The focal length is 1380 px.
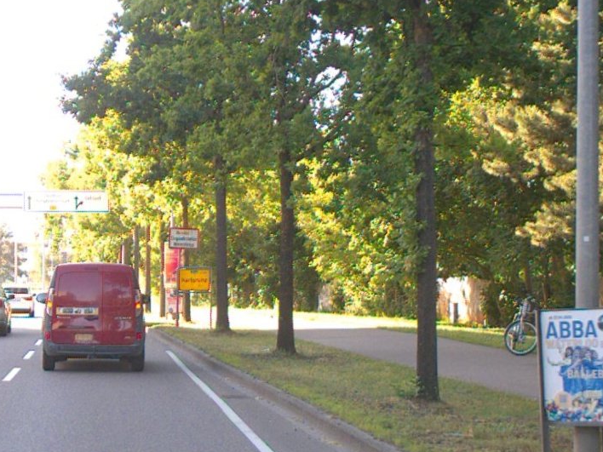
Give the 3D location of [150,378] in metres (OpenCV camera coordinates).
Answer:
(-2.34, 2.25, 21.19)

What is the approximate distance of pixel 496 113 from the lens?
122 feet

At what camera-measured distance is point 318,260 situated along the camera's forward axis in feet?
232

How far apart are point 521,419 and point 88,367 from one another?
11.3 m

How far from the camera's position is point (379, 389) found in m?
17.4

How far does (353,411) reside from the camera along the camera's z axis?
14.1m

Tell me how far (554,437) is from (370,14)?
20.9 ft

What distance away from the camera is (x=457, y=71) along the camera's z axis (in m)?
19.4

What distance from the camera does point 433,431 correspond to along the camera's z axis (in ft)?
41.4

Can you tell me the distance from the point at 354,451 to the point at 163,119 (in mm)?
24497

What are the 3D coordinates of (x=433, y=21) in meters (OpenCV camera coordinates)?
(1.49, -2.23, 16.12)

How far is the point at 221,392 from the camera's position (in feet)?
60.8

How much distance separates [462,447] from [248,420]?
3771mm

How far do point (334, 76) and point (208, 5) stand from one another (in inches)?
117

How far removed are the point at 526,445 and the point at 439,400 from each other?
3.90 m

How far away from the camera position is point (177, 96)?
1313 inches

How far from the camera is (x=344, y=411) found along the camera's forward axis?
14369 mm

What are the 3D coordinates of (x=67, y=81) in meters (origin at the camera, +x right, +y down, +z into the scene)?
(-5.97, -3.53, 34.87)
